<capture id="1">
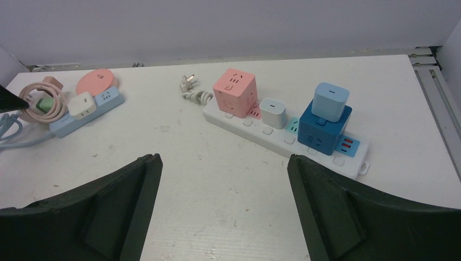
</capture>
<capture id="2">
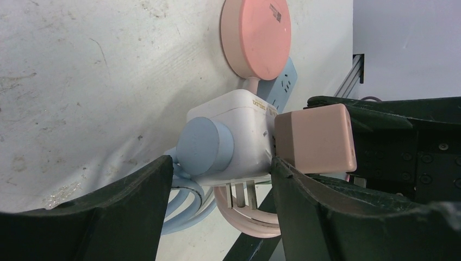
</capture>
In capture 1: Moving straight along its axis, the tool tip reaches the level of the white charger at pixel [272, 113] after 193 millimeters.
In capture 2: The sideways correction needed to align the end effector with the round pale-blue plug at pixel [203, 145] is 10 millimeters to the left.
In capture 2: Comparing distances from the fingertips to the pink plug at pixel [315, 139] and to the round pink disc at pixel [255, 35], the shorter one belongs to the pink plug.
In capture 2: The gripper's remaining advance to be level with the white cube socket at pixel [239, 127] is 14 millimeters.
